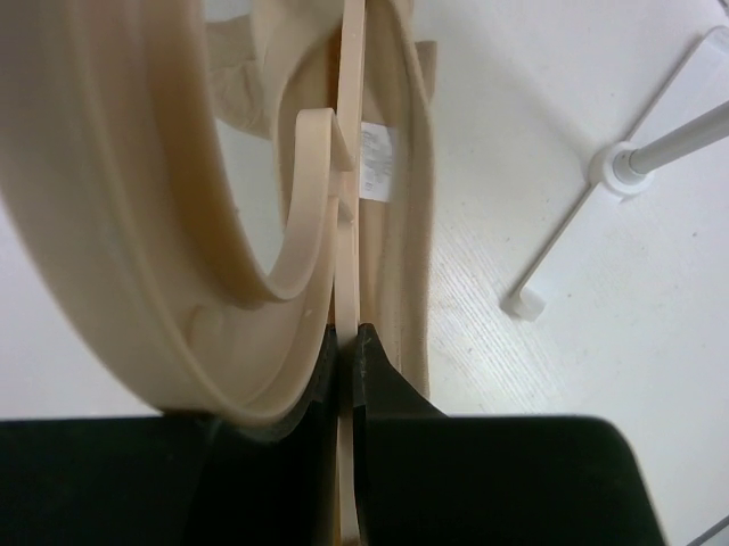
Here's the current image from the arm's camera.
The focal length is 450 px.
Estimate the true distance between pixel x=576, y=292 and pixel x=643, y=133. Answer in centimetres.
18 cm
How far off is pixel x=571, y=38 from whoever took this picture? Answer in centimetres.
48 cm
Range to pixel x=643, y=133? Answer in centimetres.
46 cm
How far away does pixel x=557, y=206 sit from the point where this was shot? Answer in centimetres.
47 cm
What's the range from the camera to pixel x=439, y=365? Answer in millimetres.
460 mm
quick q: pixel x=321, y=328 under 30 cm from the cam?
Yep
